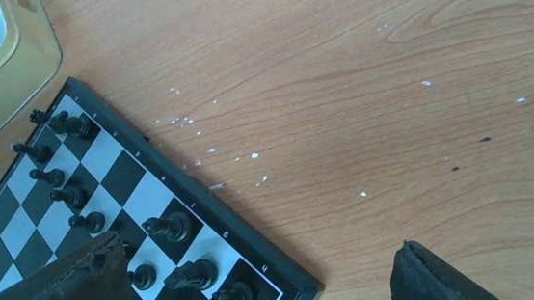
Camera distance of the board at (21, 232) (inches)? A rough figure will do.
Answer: About 12 in
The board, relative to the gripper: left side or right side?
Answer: Left
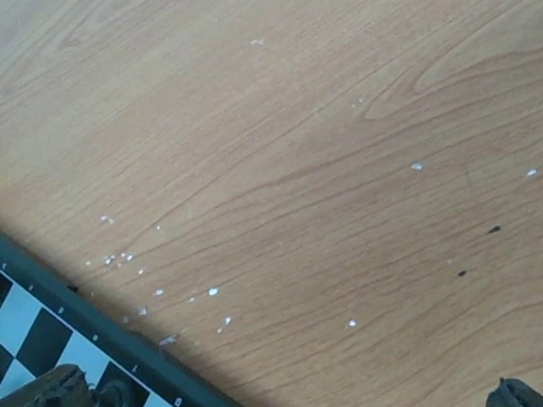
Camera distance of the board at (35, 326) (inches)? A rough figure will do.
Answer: About 12 in
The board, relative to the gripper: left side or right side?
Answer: Left
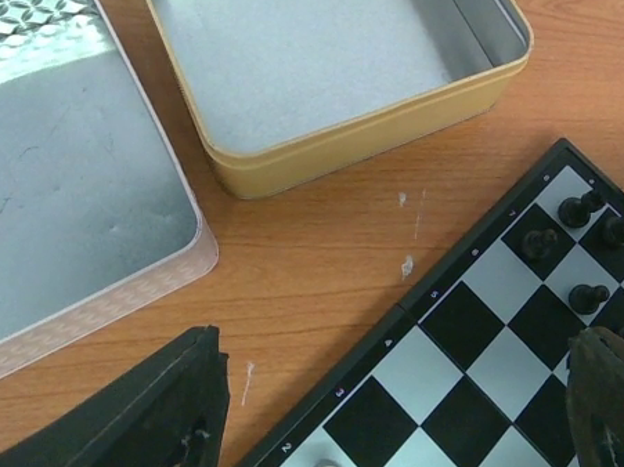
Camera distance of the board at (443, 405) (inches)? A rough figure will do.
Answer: About 10 in
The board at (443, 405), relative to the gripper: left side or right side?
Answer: Right
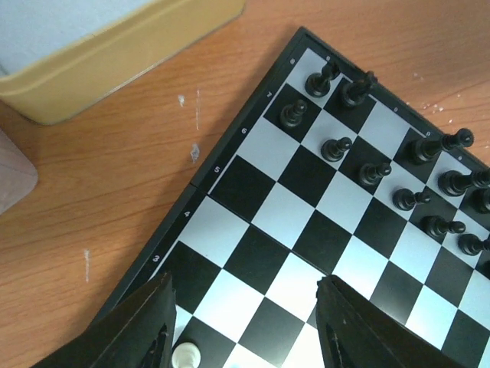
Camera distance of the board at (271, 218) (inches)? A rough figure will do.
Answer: About 8 in
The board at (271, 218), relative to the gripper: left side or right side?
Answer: Right
